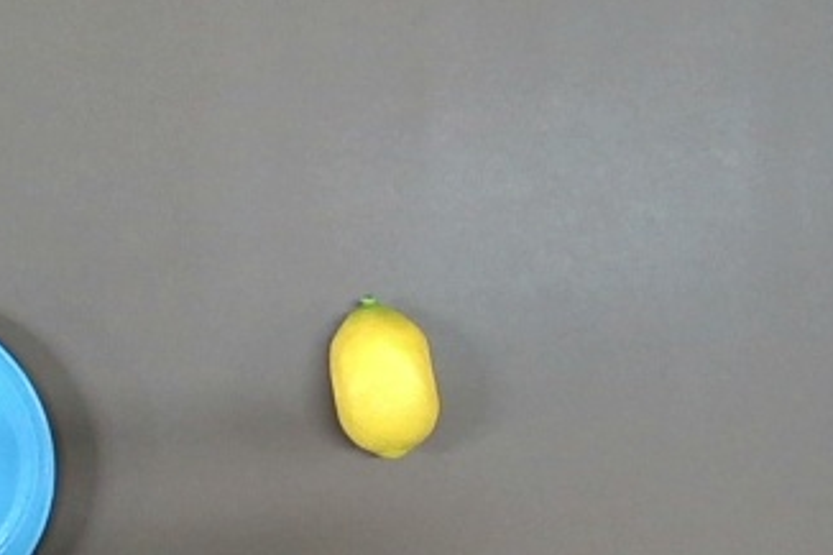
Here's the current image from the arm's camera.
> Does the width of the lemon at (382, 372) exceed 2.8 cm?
Yes
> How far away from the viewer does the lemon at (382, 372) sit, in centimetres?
53.9 cm
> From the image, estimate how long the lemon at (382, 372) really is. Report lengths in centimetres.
9.2 cm
